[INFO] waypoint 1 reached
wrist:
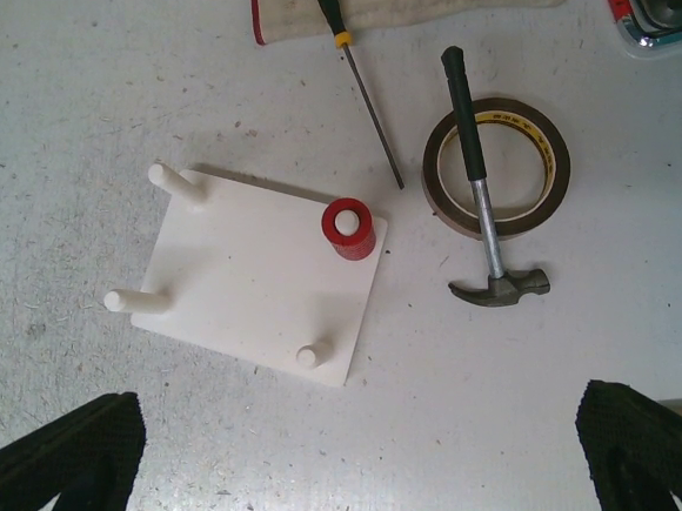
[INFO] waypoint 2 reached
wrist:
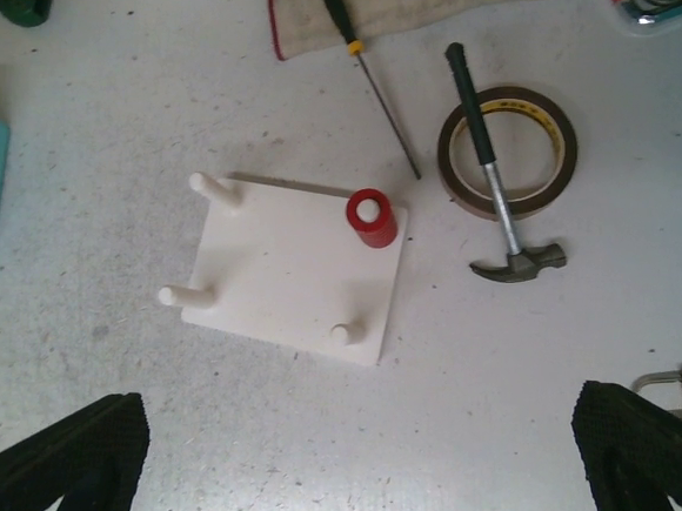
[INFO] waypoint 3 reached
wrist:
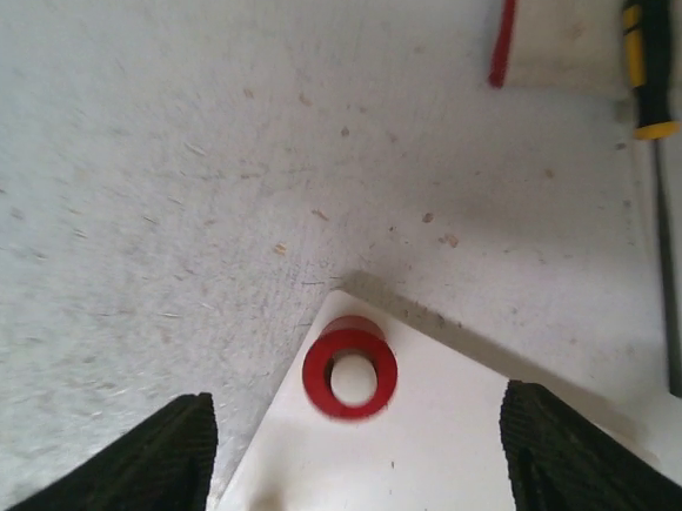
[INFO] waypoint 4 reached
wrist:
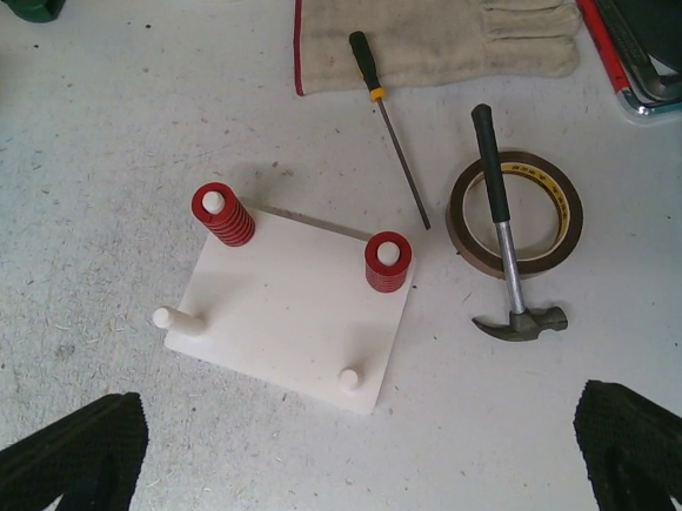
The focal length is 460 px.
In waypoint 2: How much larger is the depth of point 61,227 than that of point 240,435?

About 2.3 in

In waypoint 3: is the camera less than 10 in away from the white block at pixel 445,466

Yes

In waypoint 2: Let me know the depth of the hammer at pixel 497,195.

About 12.3 in

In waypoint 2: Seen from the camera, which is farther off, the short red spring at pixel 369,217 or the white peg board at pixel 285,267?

The white peg board

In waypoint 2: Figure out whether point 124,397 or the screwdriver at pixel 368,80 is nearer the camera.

Point 124,397

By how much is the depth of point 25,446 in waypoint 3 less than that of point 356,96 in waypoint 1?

5.7 in

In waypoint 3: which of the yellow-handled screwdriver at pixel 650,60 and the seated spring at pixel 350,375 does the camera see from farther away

The yellow-handled screwdriver

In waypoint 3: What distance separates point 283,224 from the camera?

About 8.1 in

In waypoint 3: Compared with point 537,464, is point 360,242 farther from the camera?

Yes

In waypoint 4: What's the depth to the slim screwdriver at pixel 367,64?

About 14.7 in

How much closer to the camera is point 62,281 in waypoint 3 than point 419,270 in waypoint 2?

5.6 in

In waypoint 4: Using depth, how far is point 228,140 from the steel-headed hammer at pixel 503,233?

About 9.3 in

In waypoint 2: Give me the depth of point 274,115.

About 15.4 in

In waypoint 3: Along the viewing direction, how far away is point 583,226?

About 8.2 in

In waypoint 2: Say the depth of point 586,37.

About 13.9 in

